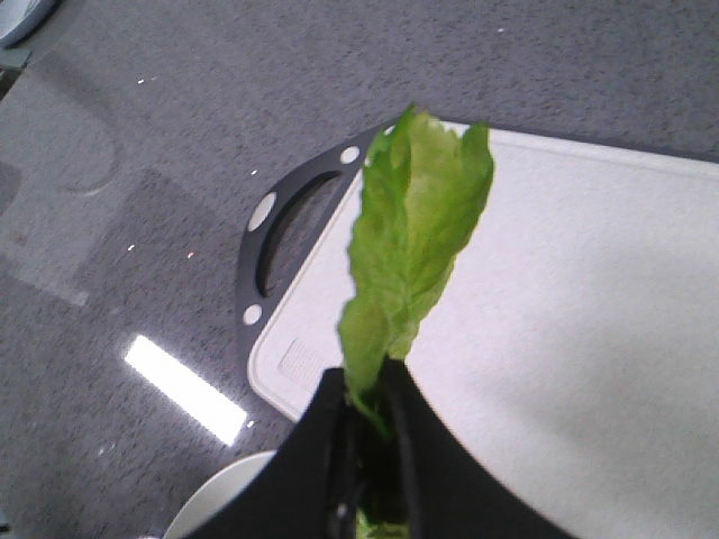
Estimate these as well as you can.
The actual distance between the spot at (582,374) and the spot at (648,371) is close to 2.9 centimetres.
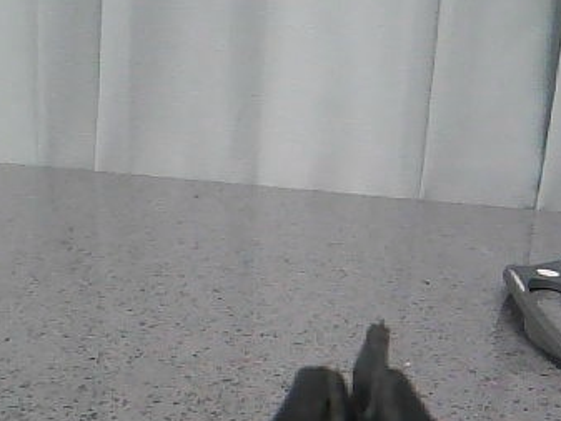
The actual distance between the spot at (458,395) and the spot at (263,29) is close to 46.3 centimetres.
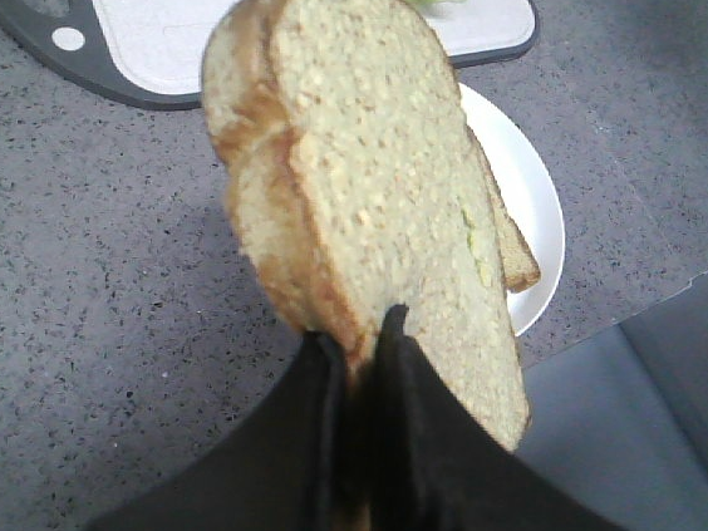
The actual distance between the spot at (500,392) and the spot at (212,505) is close to 12.7 centimetres.
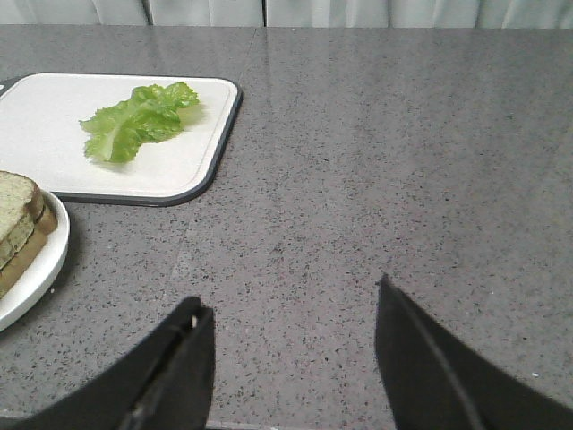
The actual distance between the spot at (261,76) and the spot at (443,92) is close to 23.9 centimetres.
